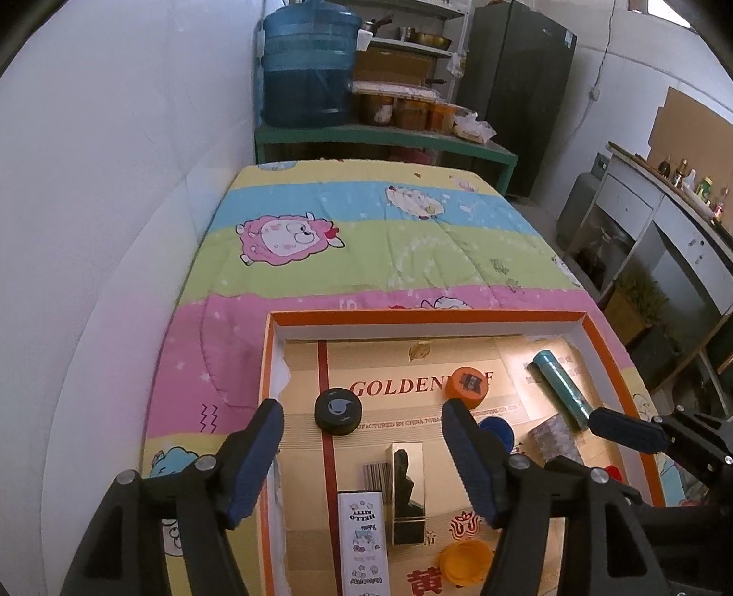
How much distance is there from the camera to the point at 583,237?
46.45 inches

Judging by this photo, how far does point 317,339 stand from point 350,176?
0.344 metres

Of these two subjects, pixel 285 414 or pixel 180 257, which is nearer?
pixel 285 414

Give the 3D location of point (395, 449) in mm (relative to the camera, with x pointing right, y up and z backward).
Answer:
(16, -83, -147)

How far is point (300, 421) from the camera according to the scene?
172mm

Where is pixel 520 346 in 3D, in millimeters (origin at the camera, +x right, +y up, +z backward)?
(140, -42, -240)

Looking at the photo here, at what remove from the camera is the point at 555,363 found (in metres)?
0.217

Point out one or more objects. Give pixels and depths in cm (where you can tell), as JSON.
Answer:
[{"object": "black cap", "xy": [336, 410], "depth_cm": 16.9}, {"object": "gold mirrored lighter", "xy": [406, 490], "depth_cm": 13.2}, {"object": "shallow orange-rimmed box", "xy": [416, 317], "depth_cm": 21.8}, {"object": "water jug", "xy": [310, 61]}, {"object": "Hello Kitty lighter", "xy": [365, 548], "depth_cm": 11.2}, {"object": "orange cap", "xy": [466, 384], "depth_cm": 19.2}]

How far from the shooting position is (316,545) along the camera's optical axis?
0.386 feet

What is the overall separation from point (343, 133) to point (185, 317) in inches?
26.93

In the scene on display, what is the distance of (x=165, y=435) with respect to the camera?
0.151 m

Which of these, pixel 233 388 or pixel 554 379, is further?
pixel 554 379

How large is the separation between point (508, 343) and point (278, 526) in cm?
23.0

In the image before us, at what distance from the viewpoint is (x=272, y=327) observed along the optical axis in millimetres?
198

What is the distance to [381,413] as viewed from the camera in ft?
0.603

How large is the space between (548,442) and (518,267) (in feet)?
0.770

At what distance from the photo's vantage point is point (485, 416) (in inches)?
7.35

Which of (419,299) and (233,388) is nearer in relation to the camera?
(233,388)
